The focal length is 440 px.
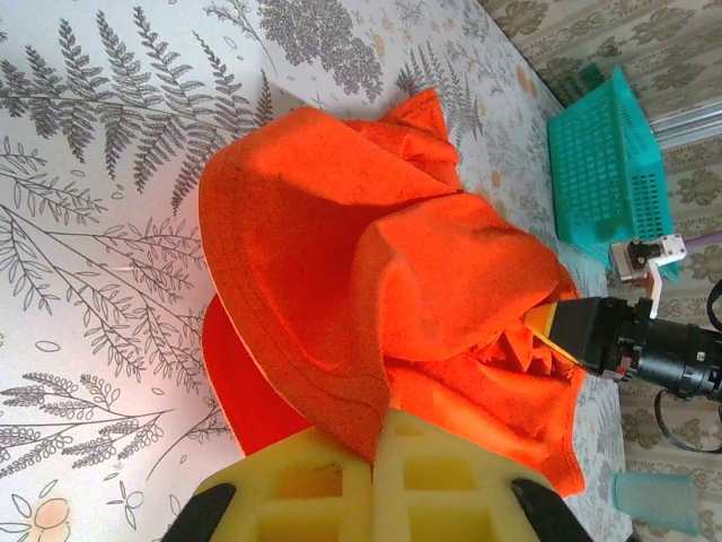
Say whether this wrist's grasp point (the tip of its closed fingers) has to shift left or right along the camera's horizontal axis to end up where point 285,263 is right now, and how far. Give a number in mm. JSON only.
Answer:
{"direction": "left", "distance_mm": 41}

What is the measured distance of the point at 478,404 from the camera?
1.207 feet

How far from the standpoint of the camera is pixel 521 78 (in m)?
0.61

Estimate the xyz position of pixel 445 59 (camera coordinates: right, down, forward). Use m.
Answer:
(0.082, -0.217, 0.446)

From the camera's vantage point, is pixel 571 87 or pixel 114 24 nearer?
pixel 114 24

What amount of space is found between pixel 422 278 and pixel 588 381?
47.4cm

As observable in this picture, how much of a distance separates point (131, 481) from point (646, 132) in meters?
0.87

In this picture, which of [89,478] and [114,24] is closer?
[89,478]

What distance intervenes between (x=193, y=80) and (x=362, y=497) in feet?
0.76

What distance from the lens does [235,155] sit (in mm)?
202

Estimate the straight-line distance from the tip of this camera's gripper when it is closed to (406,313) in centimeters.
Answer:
19.0

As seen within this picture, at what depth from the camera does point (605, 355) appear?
366 millimetres

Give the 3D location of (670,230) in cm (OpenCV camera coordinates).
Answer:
(55.3, -7.4, 78.6)

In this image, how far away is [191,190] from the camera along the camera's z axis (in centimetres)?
22.0

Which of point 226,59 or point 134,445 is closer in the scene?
point 134,445

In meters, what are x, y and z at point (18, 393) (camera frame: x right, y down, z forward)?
(-0.126, 0.044, 0.159)

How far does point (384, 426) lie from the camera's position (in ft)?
0.27

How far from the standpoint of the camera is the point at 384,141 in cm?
31.3

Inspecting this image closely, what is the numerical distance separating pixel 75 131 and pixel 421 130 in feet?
0.80

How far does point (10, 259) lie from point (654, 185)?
3.114 feet

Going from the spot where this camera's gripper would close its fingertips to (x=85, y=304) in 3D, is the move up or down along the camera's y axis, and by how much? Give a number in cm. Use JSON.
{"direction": "up", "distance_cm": 2.1}

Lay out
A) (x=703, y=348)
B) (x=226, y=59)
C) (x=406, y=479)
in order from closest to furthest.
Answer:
1. (x=406, y=479)
2. (x=226, y=59)
3. (x=703, y=348)

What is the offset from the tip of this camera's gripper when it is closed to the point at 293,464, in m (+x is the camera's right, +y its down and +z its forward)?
(-0.013, -0.003, -0.022)

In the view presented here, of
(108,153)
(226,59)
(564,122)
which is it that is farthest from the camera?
(564,122)

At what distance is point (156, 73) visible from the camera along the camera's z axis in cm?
21.4

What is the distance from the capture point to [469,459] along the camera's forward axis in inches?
2.73

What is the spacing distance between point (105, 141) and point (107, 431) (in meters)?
0.12
